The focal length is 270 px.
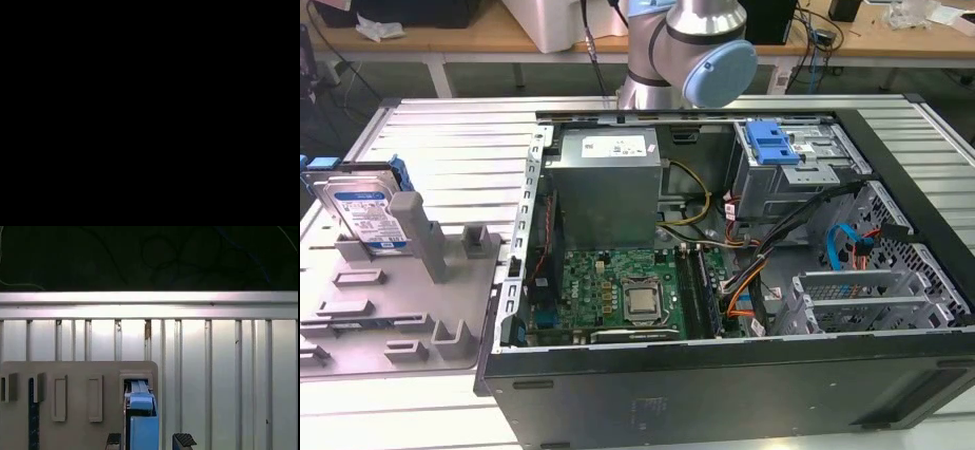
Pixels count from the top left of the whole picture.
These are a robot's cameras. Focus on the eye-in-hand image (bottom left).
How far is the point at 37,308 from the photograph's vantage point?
13.78 inches

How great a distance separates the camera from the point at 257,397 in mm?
359

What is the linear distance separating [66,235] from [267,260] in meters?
0.910

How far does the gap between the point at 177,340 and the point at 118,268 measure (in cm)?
89.7

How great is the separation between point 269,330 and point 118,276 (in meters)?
0.908

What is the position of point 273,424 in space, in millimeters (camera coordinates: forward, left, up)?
(358, -163, -114)

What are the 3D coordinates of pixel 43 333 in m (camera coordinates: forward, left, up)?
(0.349, 0.142, 0.006)

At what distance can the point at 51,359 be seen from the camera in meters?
0.346

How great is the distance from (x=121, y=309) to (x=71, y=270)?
36.06 inches

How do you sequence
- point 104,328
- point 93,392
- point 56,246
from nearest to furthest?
1. point 93,392
2. point 104,328
3. point 56,246

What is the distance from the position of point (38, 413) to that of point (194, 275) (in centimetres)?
100.4

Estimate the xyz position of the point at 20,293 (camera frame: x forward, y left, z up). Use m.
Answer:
(0.349, 0.173, 0.061)

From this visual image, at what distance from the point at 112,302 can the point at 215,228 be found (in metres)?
1.024

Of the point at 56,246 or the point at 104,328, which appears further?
the point at 56,246

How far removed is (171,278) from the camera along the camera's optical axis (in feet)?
3.912

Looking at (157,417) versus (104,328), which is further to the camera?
(104,328)

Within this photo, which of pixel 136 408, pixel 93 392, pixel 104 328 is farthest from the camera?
pixel 104 328

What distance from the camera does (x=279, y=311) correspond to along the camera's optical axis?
0.362 metres

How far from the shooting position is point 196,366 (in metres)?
0.357

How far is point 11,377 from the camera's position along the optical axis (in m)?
0.322

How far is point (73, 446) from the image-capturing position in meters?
0.336

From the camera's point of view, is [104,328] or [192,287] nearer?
[104,328]

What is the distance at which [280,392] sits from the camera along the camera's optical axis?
36.0 cm
